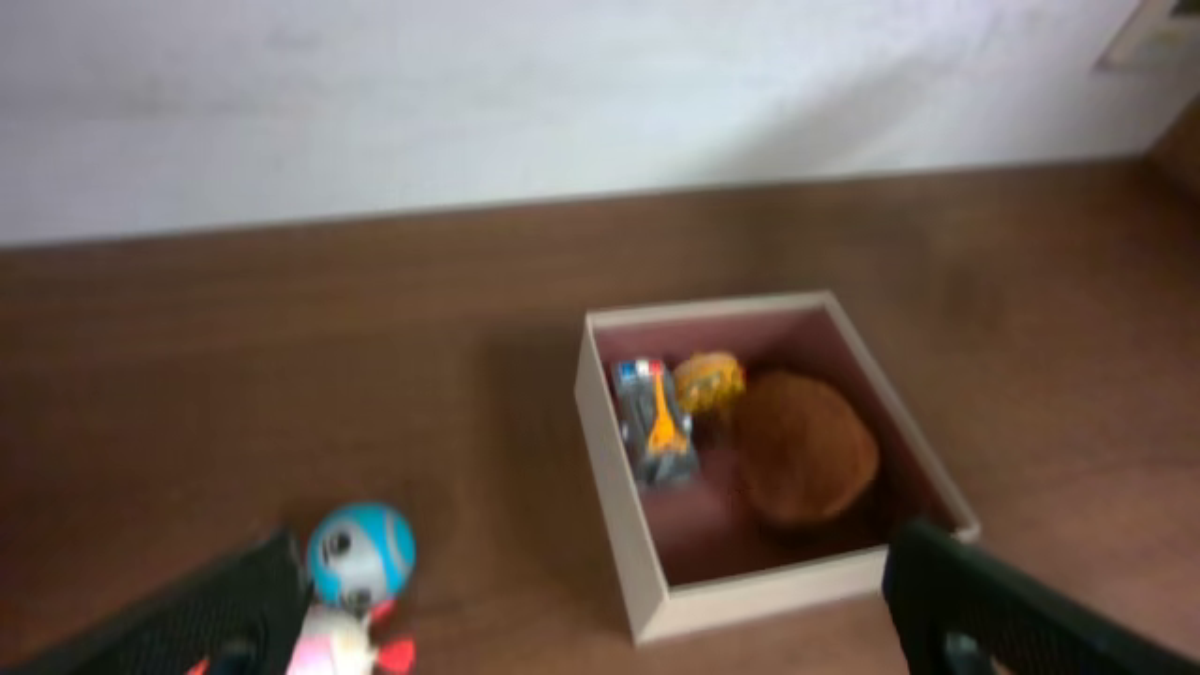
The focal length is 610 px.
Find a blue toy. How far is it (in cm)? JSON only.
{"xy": [360, 544], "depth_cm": 33.2}
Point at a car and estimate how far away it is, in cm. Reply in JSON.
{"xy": [657, 422], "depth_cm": 38.8}
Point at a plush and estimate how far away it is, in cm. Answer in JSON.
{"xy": [801, 434], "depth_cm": 39.4}
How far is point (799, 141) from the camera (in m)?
0.680
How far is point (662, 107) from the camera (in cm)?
59.9
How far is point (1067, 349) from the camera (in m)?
0.581
